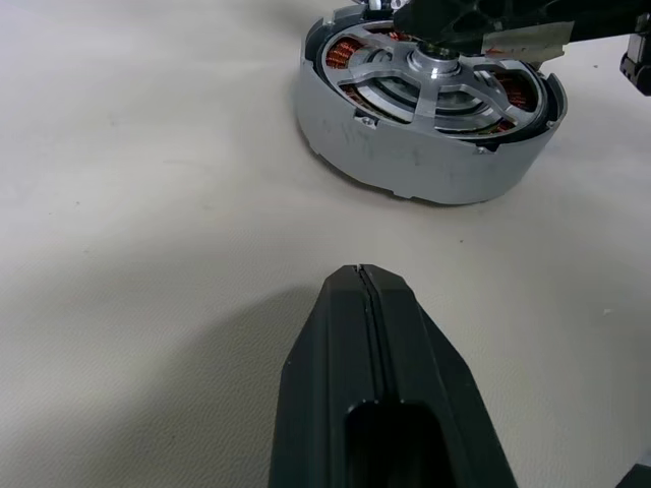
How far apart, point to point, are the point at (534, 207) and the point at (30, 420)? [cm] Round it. About 16 cm.
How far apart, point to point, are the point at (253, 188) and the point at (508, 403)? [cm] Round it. About 10 cm.
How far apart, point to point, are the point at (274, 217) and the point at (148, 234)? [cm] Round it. About 4 cm.
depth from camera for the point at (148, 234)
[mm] Its depth is about 115 mm.
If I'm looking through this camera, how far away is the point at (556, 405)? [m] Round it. The camera is 0.10 m from the point at (556, 405).
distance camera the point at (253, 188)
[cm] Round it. 13 cm from the camera.
